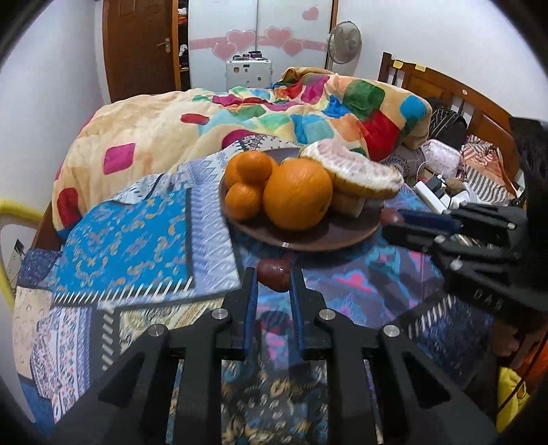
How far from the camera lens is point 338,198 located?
204 millimetres

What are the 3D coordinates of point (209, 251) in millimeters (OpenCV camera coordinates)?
(-63, 30, 193)

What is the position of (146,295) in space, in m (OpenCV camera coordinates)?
(-0.115, 0.067, 0.154)

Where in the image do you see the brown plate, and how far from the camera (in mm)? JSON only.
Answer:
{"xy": [308, 239], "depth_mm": 194}

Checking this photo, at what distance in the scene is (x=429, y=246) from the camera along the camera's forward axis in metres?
0.11

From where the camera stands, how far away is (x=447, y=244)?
9.6 centimetres

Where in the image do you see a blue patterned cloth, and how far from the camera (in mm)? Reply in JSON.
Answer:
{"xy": [137, 232], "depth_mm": 205}

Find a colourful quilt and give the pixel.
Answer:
(240, 119)

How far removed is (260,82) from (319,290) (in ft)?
5.46

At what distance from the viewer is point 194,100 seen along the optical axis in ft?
2.14

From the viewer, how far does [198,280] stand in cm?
17.1

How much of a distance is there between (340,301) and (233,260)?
10.0 cm

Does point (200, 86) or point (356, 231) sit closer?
point (356, 231)

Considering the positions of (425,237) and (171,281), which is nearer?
(425,237)

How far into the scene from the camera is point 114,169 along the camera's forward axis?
14.60 inches

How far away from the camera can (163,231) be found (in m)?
0.21

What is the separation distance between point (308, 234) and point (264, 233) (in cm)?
4.3

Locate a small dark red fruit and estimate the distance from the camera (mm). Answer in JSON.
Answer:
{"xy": [274, 275], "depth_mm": 124}

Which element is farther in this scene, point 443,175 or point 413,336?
point 443,175

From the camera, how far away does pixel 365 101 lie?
0.57m

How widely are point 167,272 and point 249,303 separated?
126 mm
